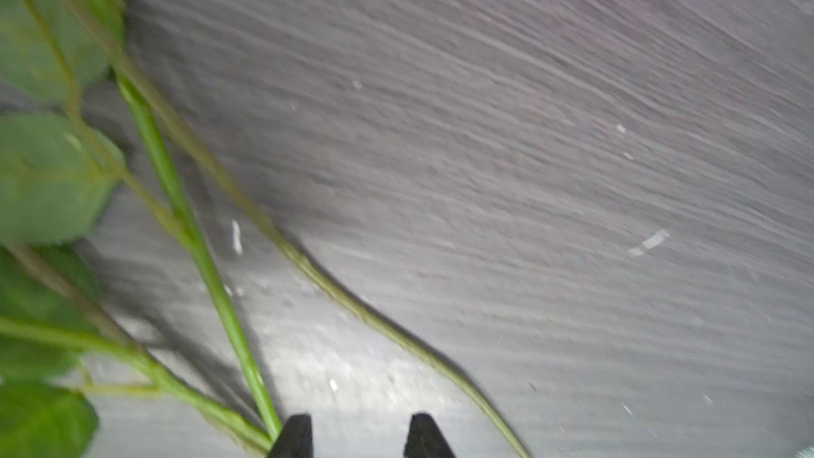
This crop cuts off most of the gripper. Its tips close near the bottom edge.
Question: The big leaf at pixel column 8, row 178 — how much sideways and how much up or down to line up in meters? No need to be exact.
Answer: Left 0.09 m; up 0.05 m

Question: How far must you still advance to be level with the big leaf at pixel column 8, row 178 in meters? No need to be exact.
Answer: Around 0.03 m

